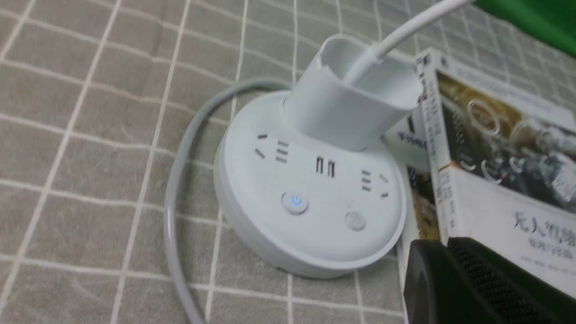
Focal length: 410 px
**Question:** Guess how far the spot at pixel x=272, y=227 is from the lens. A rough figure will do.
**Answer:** 225 millimetres

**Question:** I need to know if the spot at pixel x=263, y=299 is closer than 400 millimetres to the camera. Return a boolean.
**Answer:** True

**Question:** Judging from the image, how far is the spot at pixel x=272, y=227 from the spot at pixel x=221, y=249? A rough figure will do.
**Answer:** 35 millimetres

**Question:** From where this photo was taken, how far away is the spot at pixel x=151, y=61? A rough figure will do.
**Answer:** 281 millimetres

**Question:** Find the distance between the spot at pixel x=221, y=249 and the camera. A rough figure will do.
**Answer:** 236 millimetres

